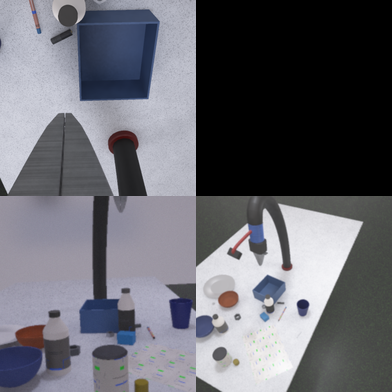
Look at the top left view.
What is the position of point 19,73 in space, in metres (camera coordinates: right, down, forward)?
(-0.193, -0.061, 0.607)

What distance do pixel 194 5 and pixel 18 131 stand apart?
0.553 meters

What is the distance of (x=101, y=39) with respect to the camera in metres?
0.570

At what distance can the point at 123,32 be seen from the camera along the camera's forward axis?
564 mm

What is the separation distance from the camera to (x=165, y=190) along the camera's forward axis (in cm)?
90.4

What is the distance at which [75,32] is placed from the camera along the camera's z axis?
559mm

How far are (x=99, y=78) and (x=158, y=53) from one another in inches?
6.14

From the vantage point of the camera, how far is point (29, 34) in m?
0.554

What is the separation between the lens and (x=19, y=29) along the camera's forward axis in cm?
54.6

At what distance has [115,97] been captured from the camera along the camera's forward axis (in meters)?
0.565

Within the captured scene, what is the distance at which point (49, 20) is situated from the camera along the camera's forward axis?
1.775 feet

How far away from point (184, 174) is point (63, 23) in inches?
27.62

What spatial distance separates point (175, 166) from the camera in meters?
0.835

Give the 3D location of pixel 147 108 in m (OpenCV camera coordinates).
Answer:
(0.135, 0.029, 0.692)

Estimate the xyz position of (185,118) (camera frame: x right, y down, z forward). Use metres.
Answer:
(0.250, 0.058, 0.721)

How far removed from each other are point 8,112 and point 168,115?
44.6cm
